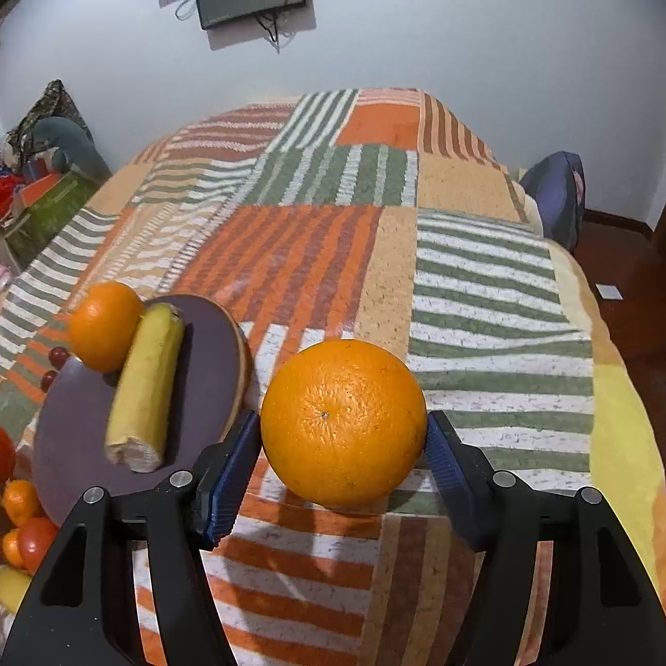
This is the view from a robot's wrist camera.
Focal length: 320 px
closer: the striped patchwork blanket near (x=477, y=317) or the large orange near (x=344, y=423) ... the large orange
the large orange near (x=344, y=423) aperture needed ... 6 cm
